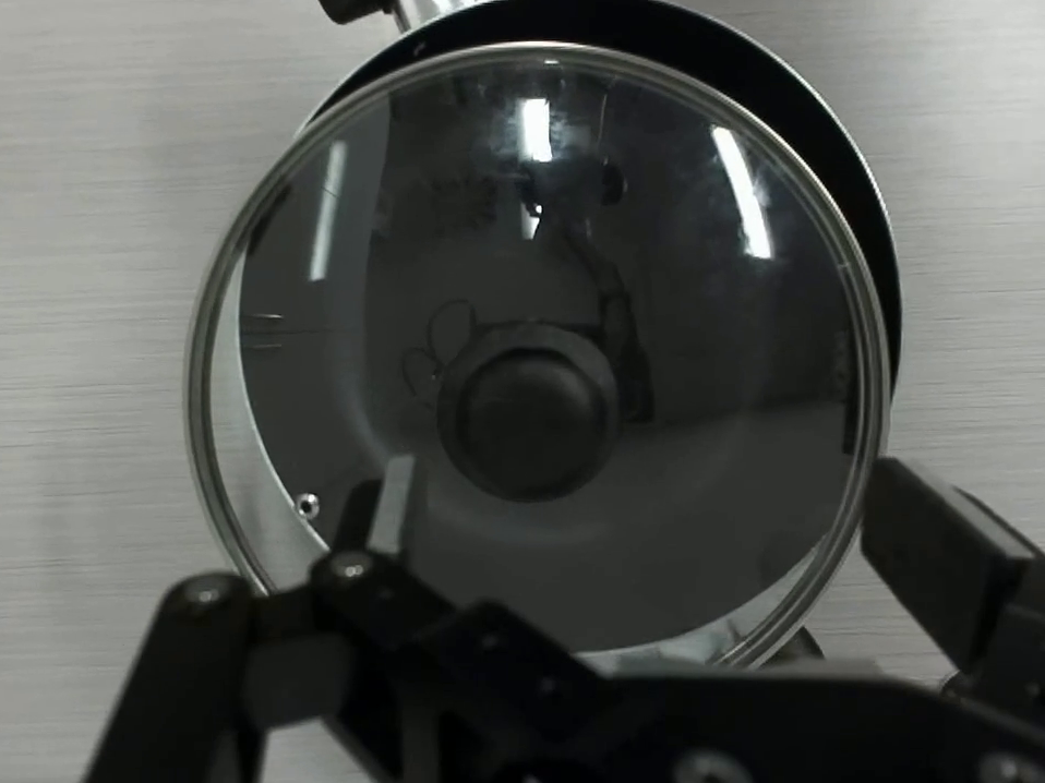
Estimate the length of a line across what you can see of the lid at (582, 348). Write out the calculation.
True size ≈ 23.4 cm
Opposite edges: (214, 269), (884, 413)
Size in pixels = sqrt((884 - 214)^2 + (413 - 269)^2) = 685 px
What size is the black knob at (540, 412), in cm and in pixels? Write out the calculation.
True size ≈ 5.5 cm
Opposite edges: (437, 412), (619, 412)
Size in pixels = 619 - 437 = 182 px
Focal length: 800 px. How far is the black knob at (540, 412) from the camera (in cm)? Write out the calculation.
Distance = focal length * true size / size in pixels = 800 * 5.5 / 182 = 24.2 cm
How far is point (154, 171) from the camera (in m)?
0.39
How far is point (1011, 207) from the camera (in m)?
0.40
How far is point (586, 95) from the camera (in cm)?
26.2
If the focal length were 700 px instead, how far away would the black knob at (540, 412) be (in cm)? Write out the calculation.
Distance = focal length * true size / size in pixels = 700 * 5.5 / 182 = 21.2 cm
